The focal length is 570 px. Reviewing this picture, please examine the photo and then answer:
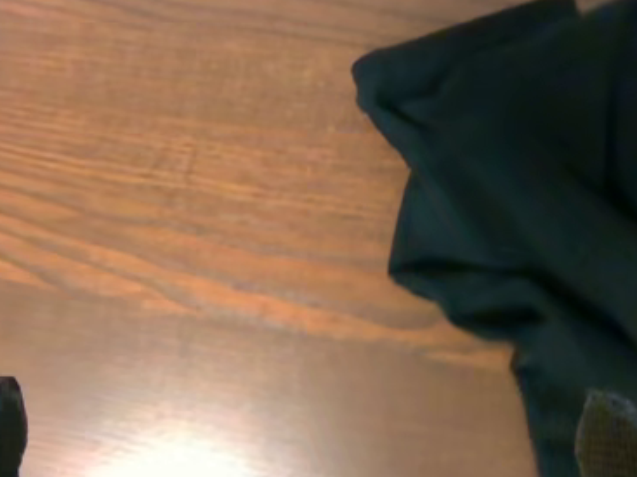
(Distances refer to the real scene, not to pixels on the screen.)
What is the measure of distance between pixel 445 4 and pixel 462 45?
0.044 m

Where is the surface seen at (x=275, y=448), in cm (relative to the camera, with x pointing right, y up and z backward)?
(-2.6, -12.6, -34.0)

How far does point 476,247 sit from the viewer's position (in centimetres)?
33.6

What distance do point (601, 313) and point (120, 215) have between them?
11.80 inches

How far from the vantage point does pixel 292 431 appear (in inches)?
13.41

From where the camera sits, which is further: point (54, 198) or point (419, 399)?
point (54, 198)

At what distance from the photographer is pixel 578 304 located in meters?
0.324

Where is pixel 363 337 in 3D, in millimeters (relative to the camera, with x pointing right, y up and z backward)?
(27, -60, -346)

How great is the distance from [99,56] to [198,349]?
21.8 centimetres

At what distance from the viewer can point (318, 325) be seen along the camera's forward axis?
349mm

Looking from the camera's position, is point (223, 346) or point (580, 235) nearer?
point (580, 235)

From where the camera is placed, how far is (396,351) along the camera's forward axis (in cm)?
34.3

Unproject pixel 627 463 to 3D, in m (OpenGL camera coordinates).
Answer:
(0.045, -0.033, -0.084)

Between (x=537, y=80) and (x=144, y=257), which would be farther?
(x=144, y=257)

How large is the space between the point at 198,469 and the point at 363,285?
5.88 inches

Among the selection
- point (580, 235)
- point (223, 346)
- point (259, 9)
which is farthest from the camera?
point (259, 9)

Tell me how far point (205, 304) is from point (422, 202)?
0.490 ft

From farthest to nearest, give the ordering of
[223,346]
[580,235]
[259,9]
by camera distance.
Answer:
[259,9] → [223,346] → [580,235]

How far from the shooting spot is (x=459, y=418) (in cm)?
33.4

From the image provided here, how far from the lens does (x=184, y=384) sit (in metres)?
0.350

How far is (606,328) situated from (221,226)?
236 mm

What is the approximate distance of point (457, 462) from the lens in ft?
1.085

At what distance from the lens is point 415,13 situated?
0.377 meters
